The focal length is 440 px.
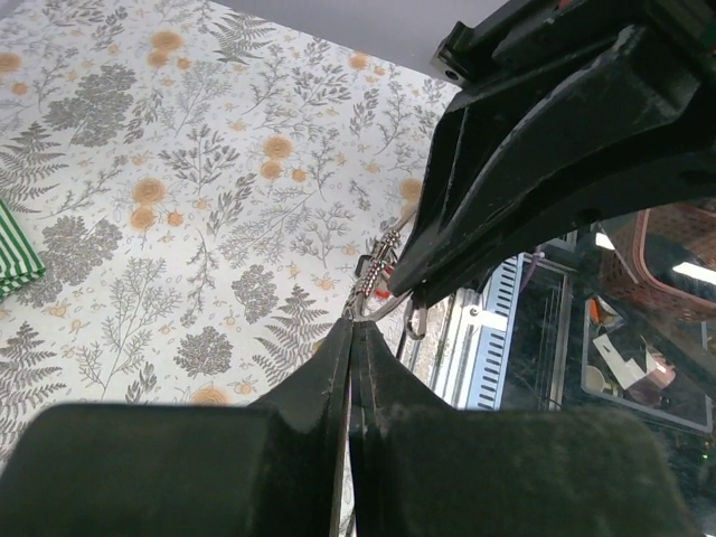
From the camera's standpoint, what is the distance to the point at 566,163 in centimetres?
12.0

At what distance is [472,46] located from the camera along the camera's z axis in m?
0.16

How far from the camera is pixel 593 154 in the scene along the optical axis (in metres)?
0.12

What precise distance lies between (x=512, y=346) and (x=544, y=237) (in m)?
0.44

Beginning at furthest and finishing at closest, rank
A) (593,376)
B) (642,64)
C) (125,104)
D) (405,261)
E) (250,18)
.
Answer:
1. (250,18)
2. (125,104)
3. (593,376)
4. (405,261)
5. (642,64)

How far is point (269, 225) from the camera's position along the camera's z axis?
0.57 m

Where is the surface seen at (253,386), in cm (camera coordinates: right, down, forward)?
(-11.9, 12.4, 48.2)

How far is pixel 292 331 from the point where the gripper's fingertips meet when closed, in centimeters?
37.6

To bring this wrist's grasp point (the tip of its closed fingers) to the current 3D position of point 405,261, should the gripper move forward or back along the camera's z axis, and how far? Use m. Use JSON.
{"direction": "forward", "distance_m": 0.032}

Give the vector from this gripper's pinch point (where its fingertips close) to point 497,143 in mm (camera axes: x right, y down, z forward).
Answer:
(54, -66, 9)

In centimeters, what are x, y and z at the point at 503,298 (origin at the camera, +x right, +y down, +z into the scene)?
(18.9, 3.1, 57.4)

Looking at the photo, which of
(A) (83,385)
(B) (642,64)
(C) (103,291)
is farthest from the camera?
(C) (103,291)

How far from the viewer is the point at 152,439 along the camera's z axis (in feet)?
0.10

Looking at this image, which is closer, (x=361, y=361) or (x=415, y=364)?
(x=361, y=361)

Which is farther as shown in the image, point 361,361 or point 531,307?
point 531,307

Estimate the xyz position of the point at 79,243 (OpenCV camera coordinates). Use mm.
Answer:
(-338, -38, 519)

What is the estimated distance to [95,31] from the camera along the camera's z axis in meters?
0.66

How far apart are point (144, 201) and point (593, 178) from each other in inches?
21.84

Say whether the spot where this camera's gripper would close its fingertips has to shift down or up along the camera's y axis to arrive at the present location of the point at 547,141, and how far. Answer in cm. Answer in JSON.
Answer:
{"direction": "up", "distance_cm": 5.4}

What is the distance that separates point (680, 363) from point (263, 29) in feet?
2.64

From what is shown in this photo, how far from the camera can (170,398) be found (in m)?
0.46

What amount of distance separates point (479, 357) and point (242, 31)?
0.63 m

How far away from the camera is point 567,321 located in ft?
1.89

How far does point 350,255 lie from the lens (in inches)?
22.31

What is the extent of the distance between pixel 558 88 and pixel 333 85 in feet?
2.10

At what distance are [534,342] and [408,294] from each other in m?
0.43
